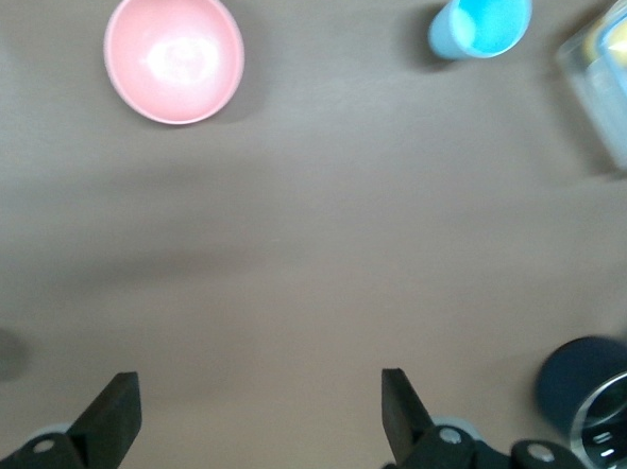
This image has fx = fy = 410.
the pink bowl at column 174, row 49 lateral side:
left
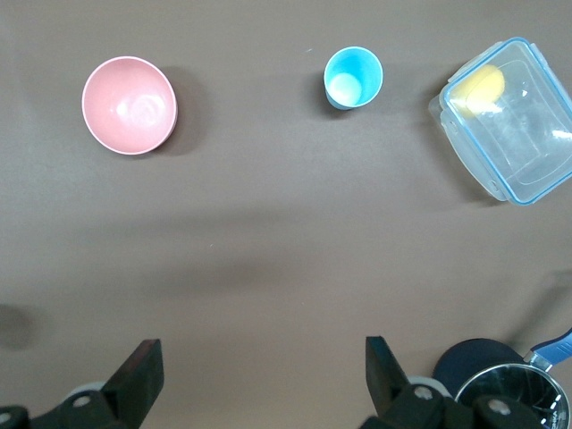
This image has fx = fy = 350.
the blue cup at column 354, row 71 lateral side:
right
